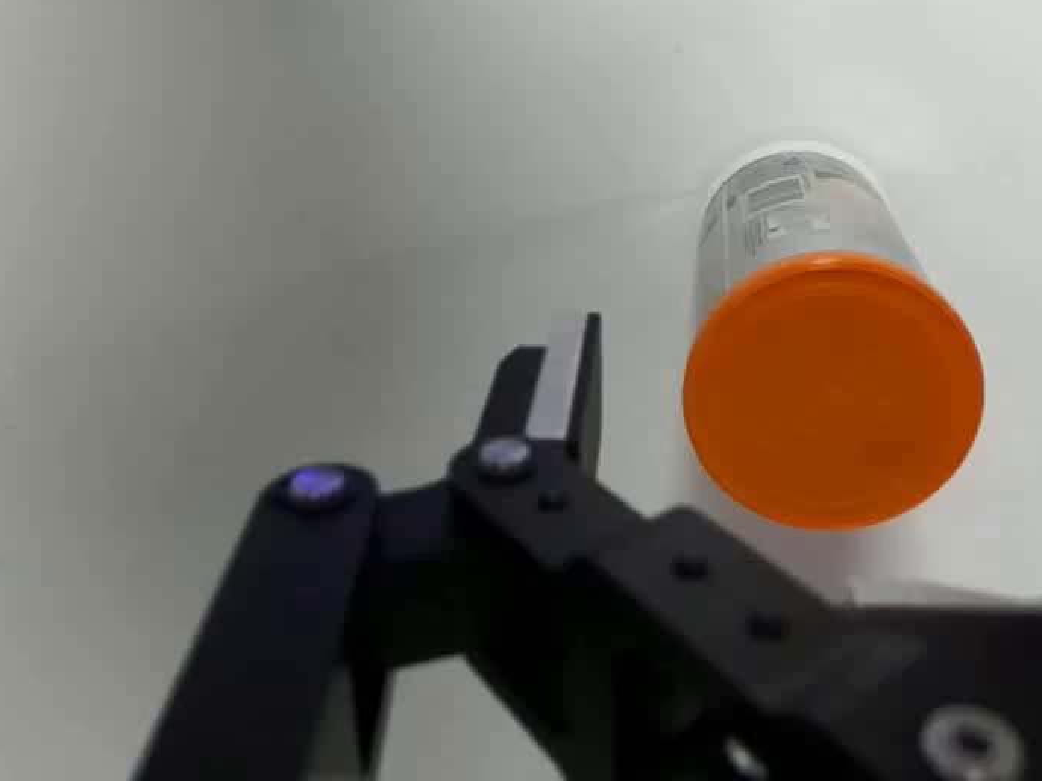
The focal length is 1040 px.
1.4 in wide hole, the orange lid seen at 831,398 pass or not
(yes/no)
no
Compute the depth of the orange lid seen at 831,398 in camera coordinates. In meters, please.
0.269 m
